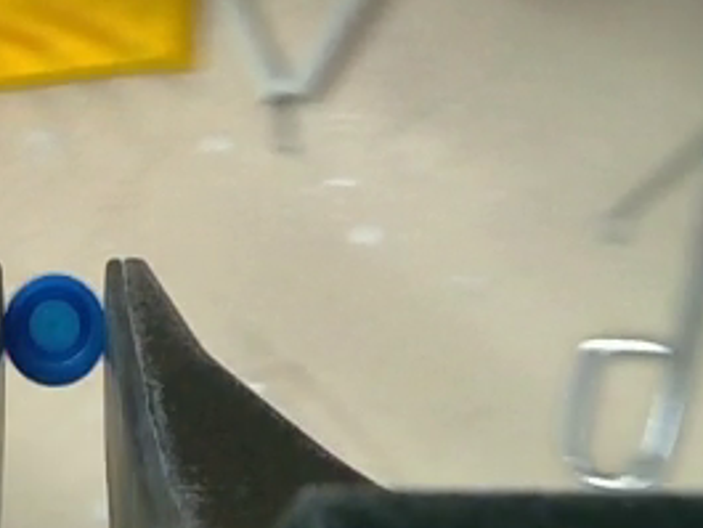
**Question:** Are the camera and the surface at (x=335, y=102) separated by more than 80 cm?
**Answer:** No

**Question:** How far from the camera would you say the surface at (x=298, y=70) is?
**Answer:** The distance between the lens and the surface at (x=298, y=70) is 43.2 cm.

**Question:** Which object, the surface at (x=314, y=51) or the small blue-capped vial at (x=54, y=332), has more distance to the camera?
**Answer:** Of the surface at (x=314, y=51) and the small blue-capped vial at (x=54, y=332), the more distant from the viewpoint is the surface at (x=314, y=51).

